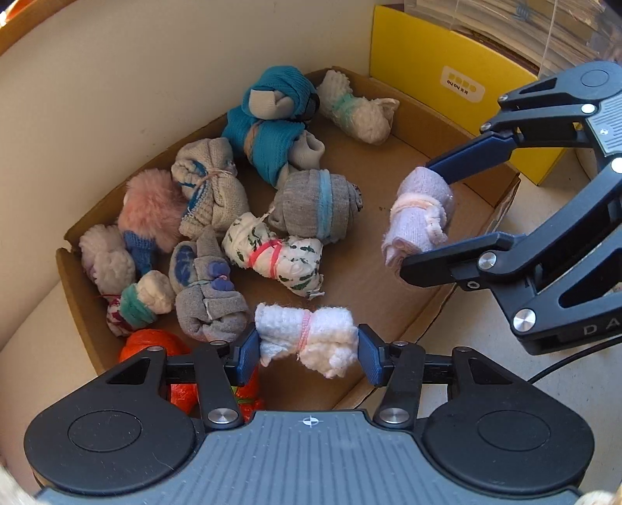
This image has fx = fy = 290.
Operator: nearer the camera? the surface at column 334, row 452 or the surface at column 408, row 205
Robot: the surface at column 334, row 452
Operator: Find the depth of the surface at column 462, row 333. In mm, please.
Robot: 192 mm
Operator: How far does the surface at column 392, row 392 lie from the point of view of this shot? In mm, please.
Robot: 68 mm
